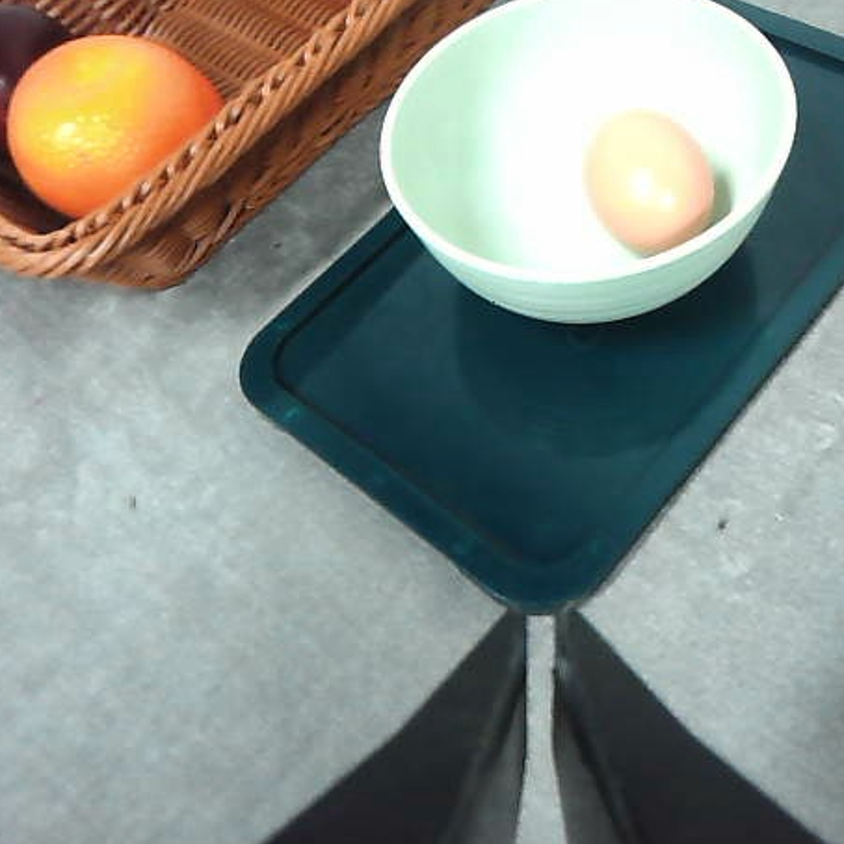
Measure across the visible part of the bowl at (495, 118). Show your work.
True span ~ 12.9 cm
Edges: (380, 156), (787, 156)
Span in pixels = 787 - 380 = 407 px
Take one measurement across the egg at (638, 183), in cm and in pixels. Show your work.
True span ~ 4.1 cm
Edges: (594, 206), (702, 152)
Span in pixels = sqrt((702 - 594)**2 + (206 - 152)**2) = 121 px
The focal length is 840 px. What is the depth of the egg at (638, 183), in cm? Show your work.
Distance from the camera = focal length * true span / span in pixels = 840 * 4.1 / 121 = 28.5 cm
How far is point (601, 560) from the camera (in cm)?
26.0
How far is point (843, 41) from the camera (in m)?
0.348
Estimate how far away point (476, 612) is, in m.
0.264
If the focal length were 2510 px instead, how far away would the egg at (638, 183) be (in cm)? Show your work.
Distance from the camera = focal length * true span / span in pixels = 2510 * 4.1 / 121 = 85.0 cm
